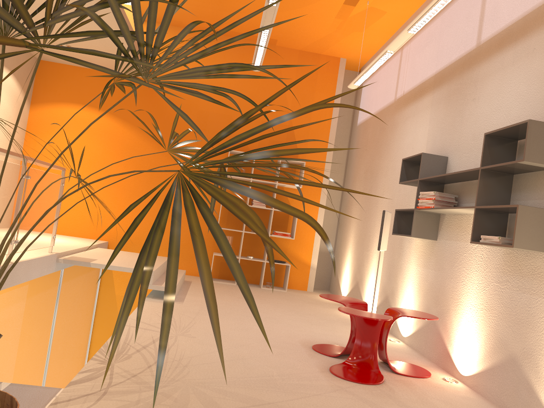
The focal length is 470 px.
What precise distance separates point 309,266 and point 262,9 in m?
6.32

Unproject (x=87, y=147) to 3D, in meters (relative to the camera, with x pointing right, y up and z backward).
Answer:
(-2.83, 0.86, -7.25)

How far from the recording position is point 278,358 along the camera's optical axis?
352 cm

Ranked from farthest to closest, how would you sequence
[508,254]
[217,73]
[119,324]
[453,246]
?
[453,246], [508,254], [217,73], [119,324]

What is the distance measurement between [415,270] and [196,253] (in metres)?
4.01

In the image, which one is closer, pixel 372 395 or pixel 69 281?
pixel 372 395

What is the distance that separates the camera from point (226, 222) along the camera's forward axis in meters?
7.46

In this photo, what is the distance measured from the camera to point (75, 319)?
6219 millimetres

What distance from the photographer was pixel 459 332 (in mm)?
3747

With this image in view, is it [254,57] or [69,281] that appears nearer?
[254,57]

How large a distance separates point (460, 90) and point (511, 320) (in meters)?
2.19

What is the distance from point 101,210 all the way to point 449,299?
5.32m

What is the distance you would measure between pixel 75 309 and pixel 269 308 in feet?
8.56

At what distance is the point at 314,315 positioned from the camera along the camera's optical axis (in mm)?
5529

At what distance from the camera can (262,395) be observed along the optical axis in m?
2.72

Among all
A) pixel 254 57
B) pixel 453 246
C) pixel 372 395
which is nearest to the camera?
pixel 372 395

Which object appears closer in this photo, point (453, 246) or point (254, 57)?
point (453, 246)

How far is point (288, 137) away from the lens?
7609mm

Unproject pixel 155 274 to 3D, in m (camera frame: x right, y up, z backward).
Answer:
(-1.29, -0.78, -5.22)

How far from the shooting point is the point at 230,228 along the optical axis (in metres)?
7.47

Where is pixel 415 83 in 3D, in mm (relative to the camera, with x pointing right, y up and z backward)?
(1670, 1404, -5497)

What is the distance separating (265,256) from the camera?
713cm

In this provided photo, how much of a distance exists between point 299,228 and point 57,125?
4.07m
